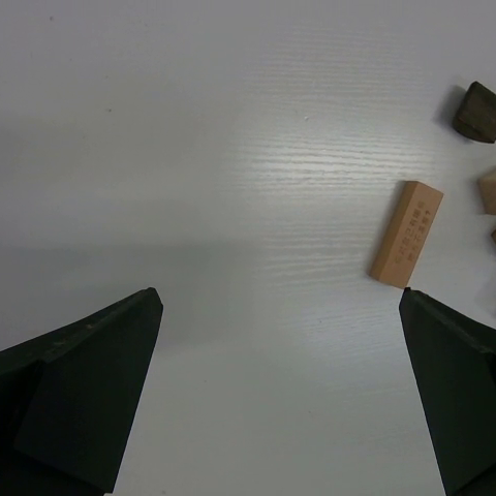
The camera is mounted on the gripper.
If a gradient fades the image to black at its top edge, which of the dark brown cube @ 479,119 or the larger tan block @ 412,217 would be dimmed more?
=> the dark brown cube
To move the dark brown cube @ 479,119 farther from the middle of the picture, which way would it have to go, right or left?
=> right
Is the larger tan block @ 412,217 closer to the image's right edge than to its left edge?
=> yes
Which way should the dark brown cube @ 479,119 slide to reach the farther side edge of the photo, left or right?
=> left
